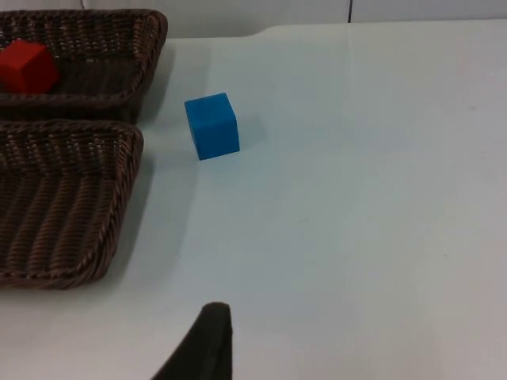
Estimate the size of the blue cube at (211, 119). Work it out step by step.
True size ≈ 6.5 cm
Edge pixels: (206, 98), (220, 155)
Size in pixels = sqrt((220 - 206)^2 + (155 - 98)^2) = 59 px
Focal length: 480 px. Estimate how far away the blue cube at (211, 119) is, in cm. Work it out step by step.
Depth = focal length * true size / size in pixels = 480 * 6.5 / 59 = 52.9 cm
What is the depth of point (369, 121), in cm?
57.8
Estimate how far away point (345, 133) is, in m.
0.567
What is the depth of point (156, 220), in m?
0.500
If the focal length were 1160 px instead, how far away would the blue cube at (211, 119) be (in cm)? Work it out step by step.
Depth = focal length * true size / size in pixels = 1160 * 6.5 / 59 = 127.8 cm
